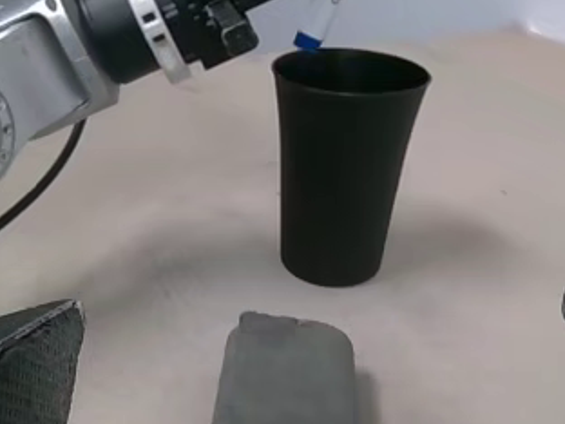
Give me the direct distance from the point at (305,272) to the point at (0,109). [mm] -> 180 millimetres
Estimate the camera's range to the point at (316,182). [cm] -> 36.5 centimetres
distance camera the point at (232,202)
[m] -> 0.492 metres
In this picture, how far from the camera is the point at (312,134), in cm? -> 34.8 centimetres
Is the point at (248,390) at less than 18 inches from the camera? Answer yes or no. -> yes
